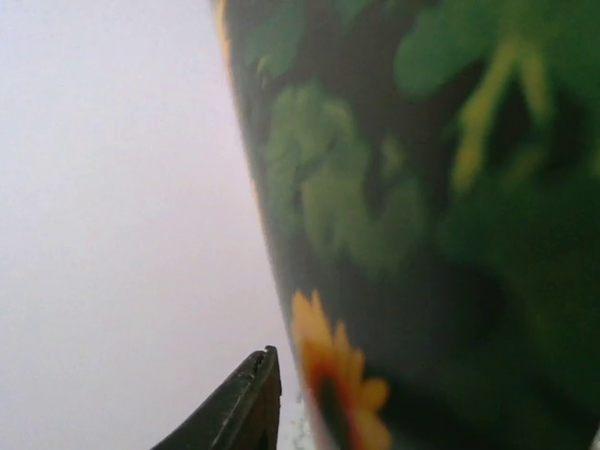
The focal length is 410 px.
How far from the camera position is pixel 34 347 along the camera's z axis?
0.46 metres

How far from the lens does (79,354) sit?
47.7 cm

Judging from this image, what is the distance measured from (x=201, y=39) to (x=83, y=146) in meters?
0.18

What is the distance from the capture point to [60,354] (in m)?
0.47

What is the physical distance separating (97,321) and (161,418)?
6.28 inches

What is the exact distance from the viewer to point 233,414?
63 mm

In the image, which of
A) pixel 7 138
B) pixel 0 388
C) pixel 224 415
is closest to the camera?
pixel 224 415

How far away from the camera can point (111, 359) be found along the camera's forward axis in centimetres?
49.5

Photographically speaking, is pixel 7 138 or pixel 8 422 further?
pixel 8 422

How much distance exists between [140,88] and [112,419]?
391 millimetres

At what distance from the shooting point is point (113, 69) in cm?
44.4

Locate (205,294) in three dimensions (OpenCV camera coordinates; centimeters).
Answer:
(-12.0, 9.0, 53.7)

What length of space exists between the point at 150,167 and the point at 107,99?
0.267 feet

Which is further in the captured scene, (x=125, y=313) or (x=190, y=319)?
(x=190, y=319)

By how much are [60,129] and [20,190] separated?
72 mm

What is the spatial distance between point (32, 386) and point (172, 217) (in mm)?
233

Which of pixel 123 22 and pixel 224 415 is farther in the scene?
pixel 123 22

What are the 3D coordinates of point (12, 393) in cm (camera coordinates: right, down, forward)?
(-30.3, 17.8, 45.3)

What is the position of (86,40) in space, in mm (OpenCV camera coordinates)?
(-216, -187, 428)

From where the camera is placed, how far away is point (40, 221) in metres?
0.44

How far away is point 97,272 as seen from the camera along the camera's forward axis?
471 millimetres

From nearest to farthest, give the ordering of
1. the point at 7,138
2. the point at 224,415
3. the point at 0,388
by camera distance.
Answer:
the point at 224,415, the point at 7,138, the point at 0,388

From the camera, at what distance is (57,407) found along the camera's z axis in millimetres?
476
